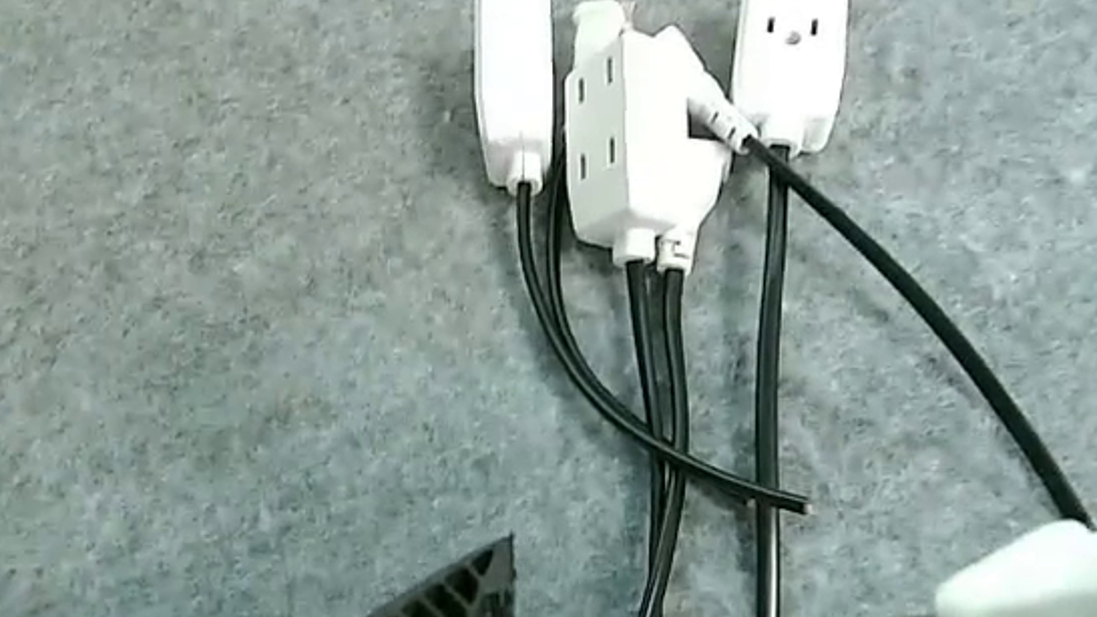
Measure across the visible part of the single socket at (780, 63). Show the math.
Real size ≈ 3.0 cm
Opposite edges: (734, 60), (844, 68)
Apparent size = √((844 − 734)² + (68 − 60)²) = 110 px
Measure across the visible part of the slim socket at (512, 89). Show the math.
Real size ≈ 2.1 cm
Opposite edges: (473, 89), (553, 89)
Apparent size = 553 − 473 = 80 px
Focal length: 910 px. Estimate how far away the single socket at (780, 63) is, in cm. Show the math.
Distance = focal length × real size / apparent size = 910 × 3.0 / 110 = 24.8 cm
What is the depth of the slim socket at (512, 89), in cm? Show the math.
Distance = focal length × real size / apparent size = 910 × 2.1 / 80 = 23.9 cm
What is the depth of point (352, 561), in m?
0.218
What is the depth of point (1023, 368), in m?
0.225
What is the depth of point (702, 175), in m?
0.241
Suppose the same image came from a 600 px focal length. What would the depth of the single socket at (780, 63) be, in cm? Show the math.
Distance = focal length × real size / apparent size = 600 × 3.0 / 110 = 16.4 cm
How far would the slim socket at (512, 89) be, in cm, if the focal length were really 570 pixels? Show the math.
Distance = focal length × real size / apparent size = 570 × 2.1 / 80 = 15.0 cm
